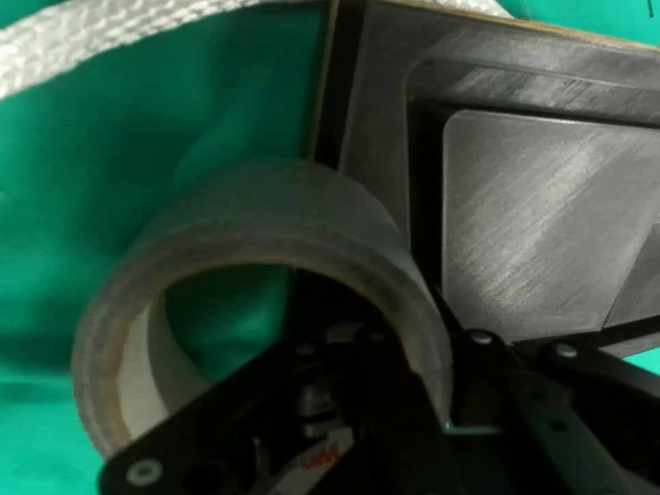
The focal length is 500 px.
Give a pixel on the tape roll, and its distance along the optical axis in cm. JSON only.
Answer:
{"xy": [272, 213], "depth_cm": 11.4}

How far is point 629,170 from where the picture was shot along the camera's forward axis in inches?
7.49

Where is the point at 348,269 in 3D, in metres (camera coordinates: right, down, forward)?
(0.004, 0.005, 0.116)

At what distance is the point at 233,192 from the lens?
0.419 feet

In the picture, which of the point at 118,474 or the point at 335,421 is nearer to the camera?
the point at 118,474

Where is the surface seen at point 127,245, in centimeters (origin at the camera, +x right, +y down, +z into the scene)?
(-6.5, -0.1, 15.8)

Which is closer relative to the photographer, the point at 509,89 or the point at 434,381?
the point at 434,381

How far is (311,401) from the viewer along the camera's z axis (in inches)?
4.66

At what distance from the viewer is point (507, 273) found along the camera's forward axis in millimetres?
191

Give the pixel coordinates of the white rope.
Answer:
[31, 47]

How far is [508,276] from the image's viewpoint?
19.2 centimetres

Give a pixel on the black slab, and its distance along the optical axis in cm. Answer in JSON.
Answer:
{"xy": [555, 219], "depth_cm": 18.7}

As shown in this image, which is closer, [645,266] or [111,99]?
[111,99]

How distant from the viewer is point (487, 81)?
0.16 metres

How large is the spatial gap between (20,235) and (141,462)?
95 millimetres

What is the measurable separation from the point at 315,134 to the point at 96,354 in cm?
8.7

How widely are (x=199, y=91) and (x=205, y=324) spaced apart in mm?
83

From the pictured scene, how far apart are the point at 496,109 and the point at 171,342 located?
0.14 metres

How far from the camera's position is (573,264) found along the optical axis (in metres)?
0.20

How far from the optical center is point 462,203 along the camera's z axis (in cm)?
16.9
